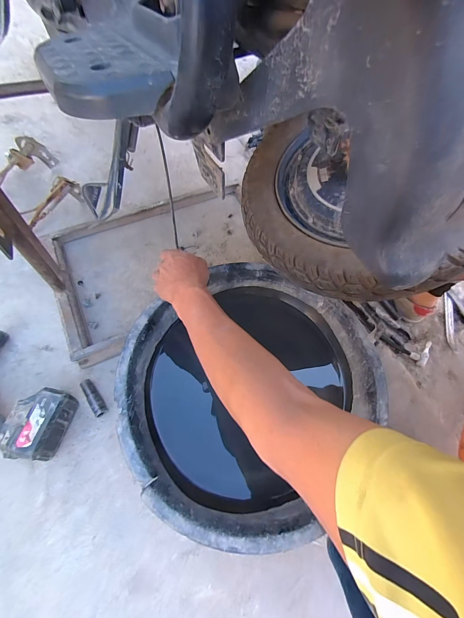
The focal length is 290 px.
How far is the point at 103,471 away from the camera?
536 millimetres

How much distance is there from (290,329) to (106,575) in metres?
0.54

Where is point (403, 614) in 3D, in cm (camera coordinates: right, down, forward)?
(7.7, 13.7, 13.0)

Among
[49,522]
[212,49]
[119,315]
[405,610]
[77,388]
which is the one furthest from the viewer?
[119,315]

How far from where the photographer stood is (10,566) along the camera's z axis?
0.47 metres

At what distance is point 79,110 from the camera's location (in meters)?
0.21

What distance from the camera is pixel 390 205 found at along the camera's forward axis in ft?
0.69

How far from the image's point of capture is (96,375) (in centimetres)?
60.9

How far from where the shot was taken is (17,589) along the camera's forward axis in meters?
0.46

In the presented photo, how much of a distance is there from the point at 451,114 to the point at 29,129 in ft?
4.09

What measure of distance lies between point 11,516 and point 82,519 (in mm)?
118

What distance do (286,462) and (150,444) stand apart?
1.065 ft

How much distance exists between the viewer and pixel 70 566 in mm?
472

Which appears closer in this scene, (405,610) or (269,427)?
(405,610)

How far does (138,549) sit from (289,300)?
522mm

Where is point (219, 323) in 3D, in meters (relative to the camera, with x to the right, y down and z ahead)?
(-0.014, 0.017, 0.330)

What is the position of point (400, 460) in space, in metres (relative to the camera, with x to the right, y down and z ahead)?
(0.093, 0.084, 0.159)

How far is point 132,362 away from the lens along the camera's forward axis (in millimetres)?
489

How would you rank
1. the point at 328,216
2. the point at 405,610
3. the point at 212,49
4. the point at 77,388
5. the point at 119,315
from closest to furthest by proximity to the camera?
the point at 405,610 → the point at 212,49 → the point at 328,216 → the point at 77,388 → the point at 119,315

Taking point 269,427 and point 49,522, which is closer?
point 269,427

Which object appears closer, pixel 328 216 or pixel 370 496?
pixel 370 496

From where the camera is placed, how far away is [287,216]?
44.3 cm

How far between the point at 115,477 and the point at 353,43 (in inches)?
25.89
